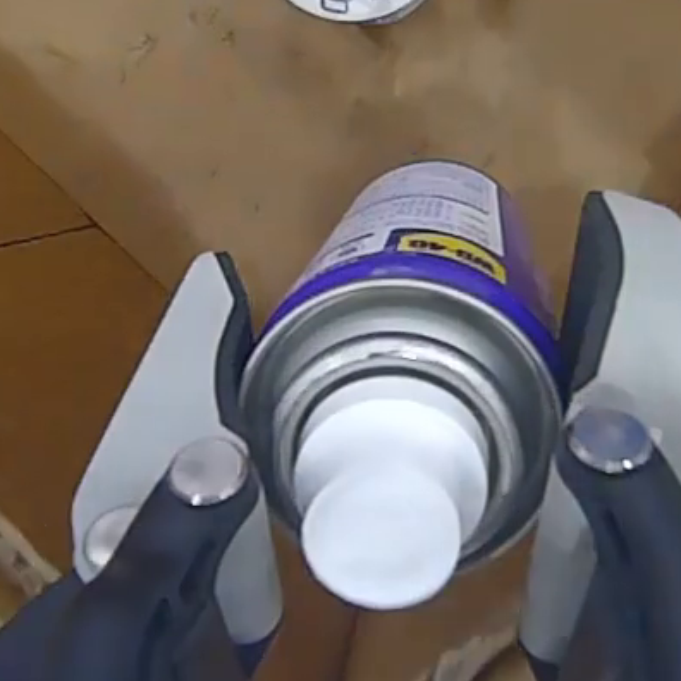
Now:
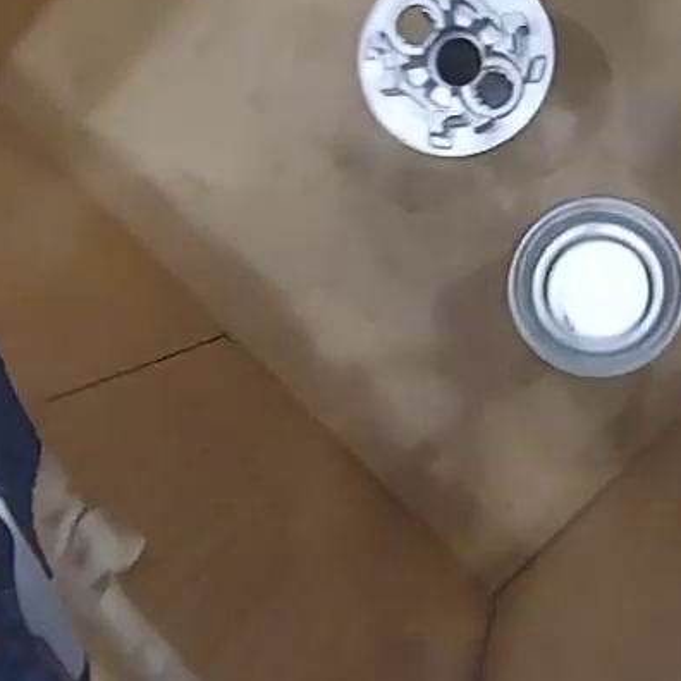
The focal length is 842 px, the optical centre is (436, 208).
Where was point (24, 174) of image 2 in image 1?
out of view
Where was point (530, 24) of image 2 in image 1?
out of view
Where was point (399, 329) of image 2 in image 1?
[282, 216]
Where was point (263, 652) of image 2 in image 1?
hidden
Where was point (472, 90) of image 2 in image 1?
out of view
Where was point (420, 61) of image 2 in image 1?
out of view
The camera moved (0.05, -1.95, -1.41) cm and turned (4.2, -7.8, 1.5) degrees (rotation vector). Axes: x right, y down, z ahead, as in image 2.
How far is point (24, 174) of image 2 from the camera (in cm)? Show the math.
In image 1: out of view, so can't triangulate
Estimated depth ≈ 30.5 cm
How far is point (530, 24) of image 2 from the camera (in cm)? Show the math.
In image 1: out of view, so can't triangulate
Estimated depth ≈ 24.6 cm
